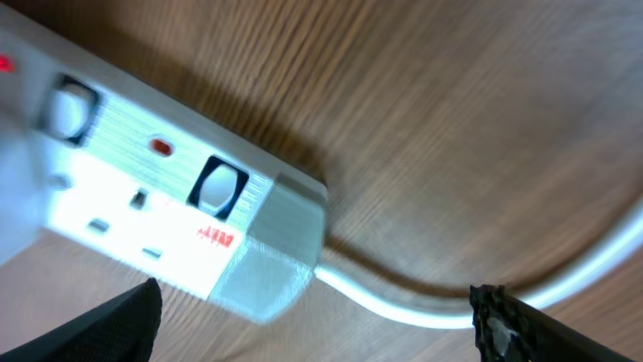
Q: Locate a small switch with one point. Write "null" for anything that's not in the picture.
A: (218, 188)
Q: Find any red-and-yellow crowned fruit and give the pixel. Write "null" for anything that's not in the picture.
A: null
